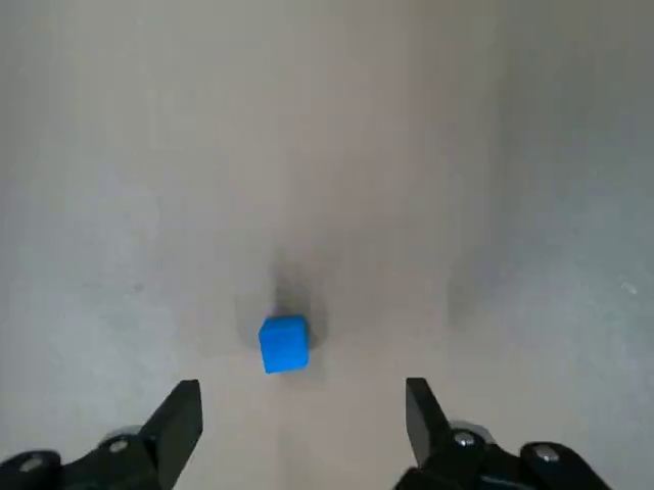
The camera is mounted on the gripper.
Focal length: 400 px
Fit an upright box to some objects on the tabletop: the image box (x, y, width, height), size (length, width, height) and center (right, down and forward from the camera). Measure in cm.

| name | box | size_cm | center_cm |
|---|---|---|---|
| blue cube | [259, 315, 51, 59] | [2.1, 2.1, 2.4] | [-1.8, 4.3, 18.3] |

